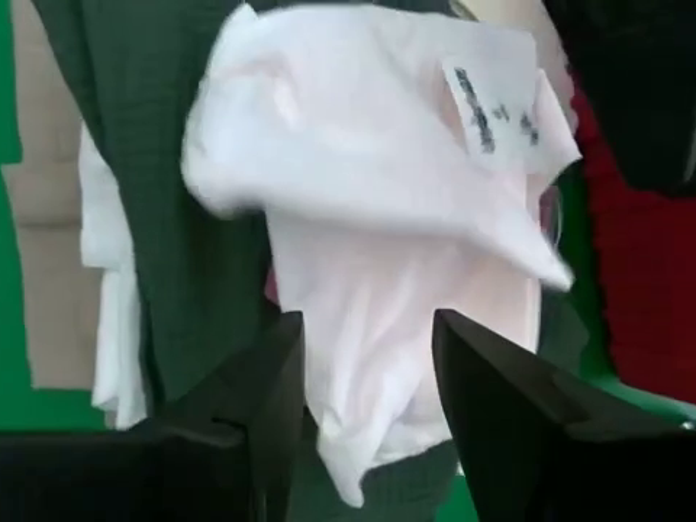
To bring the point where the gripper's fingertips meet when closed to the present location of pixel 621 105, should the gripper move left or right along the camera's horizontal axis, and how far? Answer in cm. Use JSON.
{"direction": "right", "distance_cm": 5.9}

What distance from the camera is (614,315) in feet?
1.394

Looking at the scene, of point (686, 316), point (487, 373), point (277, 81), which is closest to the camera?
point (487, 373)

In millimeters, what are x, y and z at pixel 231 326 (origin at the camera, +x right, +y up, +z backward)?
(-49, -28, -195)

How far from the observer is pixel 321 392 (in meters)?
0.178

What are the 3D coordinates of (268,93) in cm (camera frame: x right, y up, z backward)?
(-2.8, 5.8, -16.3)

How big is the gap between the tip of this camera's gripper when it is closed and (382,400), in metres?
0.082

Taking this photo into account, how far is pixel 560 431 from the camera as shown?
0.197ft

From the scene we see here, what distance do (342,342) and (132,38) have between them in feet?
0.474

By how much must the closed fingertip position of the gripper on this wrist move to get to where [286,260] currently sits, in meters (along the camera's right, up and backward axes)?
(-0.028, 0.019, -0.064)

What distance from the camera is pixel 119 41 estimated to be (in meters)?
0.178

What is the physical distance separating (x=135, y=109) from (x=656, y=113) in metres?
0.167

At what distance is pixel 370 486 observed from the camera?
0.237m

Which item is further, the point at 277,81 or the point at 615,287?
the point at 615,287

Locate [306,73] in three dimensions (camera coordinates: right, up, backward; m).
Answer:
(-0.015, 0.068, -0.169)

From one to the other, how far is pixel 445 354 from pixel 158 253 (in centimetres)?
12.4

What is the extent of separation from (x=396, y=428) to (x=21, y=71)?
28.2 centimetres

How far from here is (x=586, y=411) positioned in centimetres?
6.4

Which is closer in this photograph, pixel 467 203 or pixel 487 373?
pixel 487 373

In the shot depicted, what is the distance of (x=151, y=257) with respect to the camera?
17.6cm

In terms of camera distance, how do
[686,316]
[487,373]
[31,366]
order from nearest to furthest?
[487,373] → [31,366] → [686,316]

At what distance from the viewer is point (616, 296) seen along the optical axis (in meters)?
0.419

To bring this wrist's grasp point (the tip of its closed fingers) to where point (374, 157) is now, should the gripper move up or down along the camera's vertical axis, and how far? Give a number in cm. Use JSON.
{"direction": "up", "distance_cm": 5.5}

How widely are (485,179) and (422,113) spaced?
0.109 feet

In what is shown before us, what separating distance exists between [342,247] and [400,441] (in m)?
0.104

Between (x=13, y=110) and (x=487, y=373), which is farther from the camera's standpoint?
(x=13, y=110)

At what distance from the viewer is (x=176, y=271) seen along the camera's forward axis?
17.9 cm
